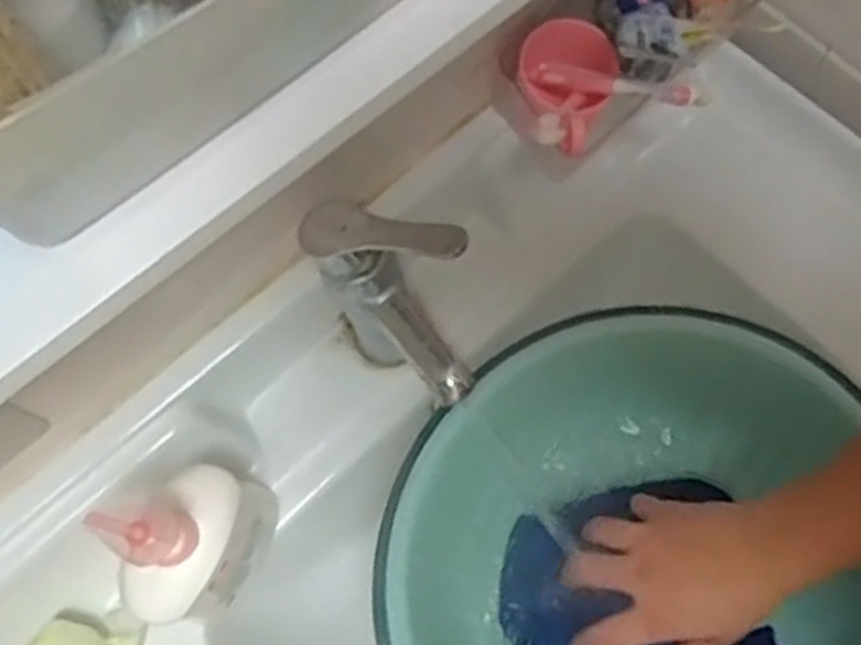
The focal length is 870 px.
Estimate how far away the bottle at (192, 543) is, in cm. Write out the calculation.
Endpoints: (118, 578), (278, 506)
Real size ≈ 11.1 cm
Size in pixels = √((278 − 118)² + (578 − 506)²) = 175 px
Depth = focal length × real size / size in pixels = 870 × 11.1 / 175 = 55.2 cm
